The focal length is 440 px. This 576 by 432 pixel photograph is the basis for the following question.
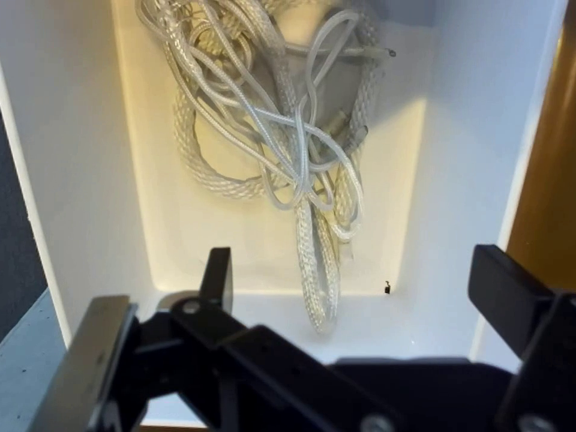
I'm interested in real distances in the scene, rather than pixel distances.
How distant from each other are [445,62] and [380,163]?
0.328ft

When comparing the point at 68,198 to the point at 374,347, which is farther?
the point at 374,347

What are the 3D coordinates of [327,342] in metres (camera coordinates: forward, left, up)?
(0.424, -0.038, -0.122)

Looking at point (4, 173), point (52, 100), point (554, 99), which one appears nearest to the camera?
point (52, 100)

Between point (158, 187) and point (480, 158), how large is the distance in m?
0.289

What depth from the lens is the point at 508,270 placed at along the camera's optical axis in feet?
0.463

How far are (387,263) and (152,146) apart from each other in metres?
0.256

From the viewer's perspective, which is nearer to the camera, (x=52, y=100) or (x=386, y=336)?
(x=52, y=100)

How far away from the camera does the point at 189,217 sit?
44.2cm

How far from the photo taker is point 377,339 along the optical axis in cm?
42.2

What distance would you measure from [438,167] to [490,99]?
85mm

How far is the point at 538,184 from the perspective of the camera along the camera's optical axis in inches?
16.60

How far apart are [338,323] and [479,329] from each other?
0.546 ft

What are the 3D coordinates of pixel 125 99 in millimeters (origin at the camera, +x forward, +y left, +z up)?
(394, 147, 106)

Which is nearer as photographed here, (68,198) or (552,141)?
(68,198)

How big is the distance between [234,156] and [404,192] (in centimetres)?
16.2

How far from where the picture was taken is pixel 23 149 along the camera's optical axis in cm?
25.8

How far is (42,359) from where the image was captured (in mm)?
695

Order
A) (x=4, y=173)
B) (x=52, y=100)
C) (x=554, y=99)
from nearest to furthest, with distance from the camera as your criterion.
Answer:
(x=52, y=100), (x=554, y=99), (x=4, y=173)

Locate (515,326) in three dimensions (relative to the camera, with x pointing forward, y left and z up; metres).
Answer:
(0.136, -0.069, -0.034)

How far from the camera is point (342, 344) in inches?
16.61

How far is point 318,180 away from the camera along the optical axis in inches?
15.69

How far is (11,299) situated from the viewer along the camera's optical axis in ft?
4.342
